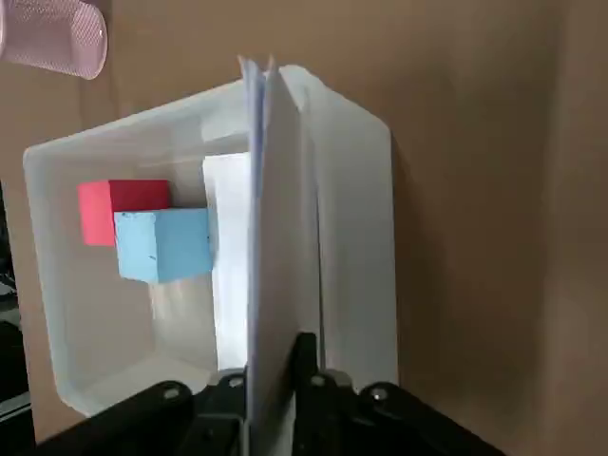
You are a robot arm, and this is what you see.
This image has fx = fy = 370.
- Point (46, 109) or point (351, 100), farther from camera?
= point (46, 109)
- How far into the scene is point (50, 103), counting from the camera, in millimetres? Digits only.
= 510
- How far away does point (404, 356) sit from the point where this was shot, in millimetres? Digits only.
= 255
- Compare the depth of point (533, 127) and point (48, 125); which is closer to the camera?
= point (533, 127)
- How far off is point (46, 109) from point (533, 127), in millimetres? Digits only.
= 603
